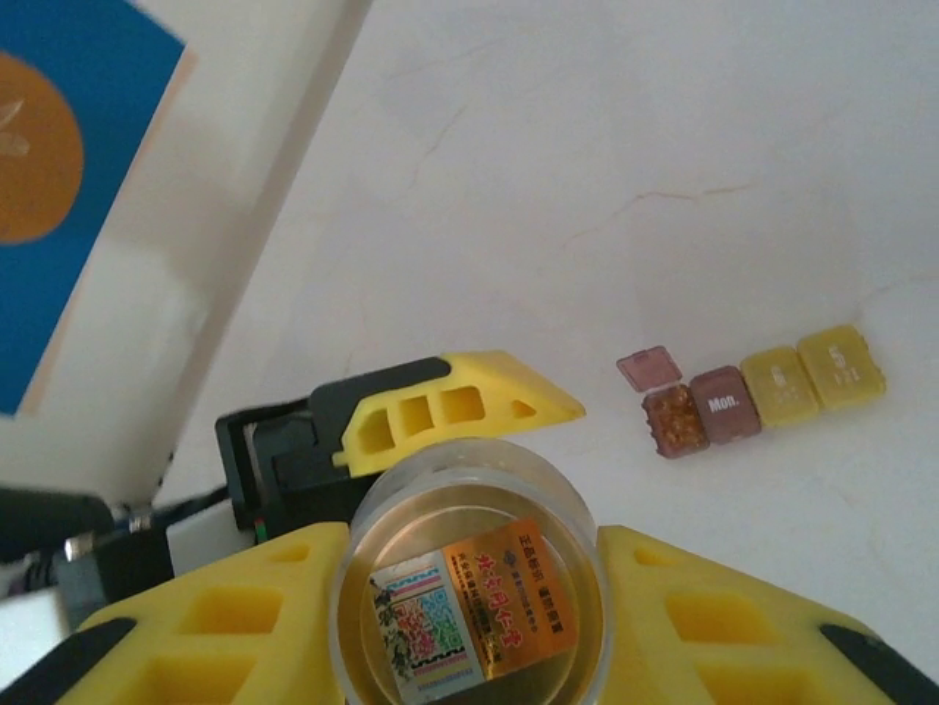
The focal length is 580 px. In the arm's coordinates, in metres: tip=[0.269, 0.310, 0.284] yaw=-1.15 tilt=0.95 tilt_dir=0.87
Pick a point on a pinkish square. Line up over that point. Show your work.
Pinkish square: at (650, 367)
Going straight down, the gripper lands at: (475, 558)
Error right in the picture ≈ -0.021 m, after correcting for the viewing angle (in raw pixels, the point is right of the landing spot)
Error up in the picture ≈ 0.103 m
Picture right, in the arm's axes = (cos(yaw), sin(yaw)) = (cos(-1.15), sin(-1.15)) = (0.408, -0.913)
Picture up, in the arm's axes = (-sin(yaw), cos(yaw)) = (0.913, 0.408)
Move = error right * picture right + error up * picture up = -0.021 * (0.408, -0.913) + 0.103 * (0.913, 0.408) = (0.085, 0.061) m
New position = tip + move = (0.269, 0.310) + (0.085, 0.061) = (0.354, 0.371) m
Distance to move = sqrt(0.085^2 + 0.061^2) = 0.105 m
Lined up before moving (within 0.02 m)? 0.105 >= 0.02, so no
